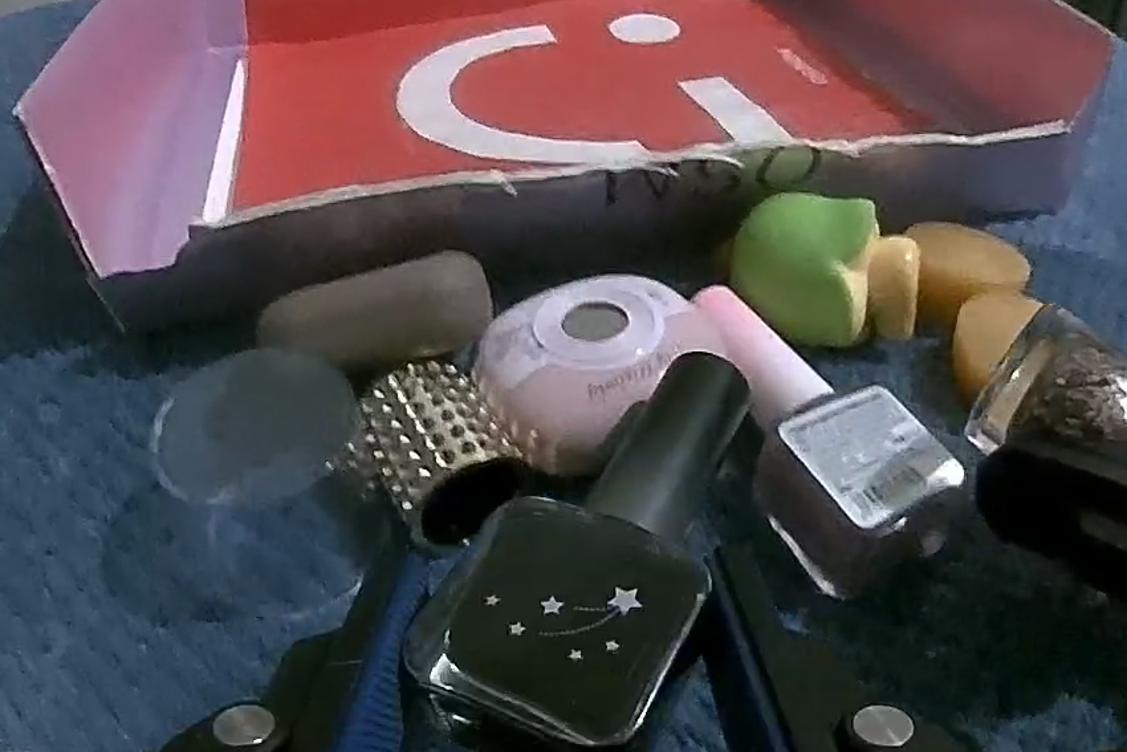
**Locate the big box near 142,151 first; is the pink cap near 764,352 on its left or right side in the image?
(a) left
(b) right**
b

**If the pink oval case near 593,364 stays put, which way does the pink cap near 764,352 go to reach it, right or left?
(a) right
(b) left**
b

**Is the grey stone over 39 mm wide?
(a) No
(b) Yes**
a

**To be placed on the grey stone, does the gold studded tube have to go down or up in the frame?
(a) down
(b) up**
b

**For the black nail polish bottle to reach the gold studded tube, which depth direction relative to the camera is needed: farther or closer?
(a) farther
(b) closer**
a

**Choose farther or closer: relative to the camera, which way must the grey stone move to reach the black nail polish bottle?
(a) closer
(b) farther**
a

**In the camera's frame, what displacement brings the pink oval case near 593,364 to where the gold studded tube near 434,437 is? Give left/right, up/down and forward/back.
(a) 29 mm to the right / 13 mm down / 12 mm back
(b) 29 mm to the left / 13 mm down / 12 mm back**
b

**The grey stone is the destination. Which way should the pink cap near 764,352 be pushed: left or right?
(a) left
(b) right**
a

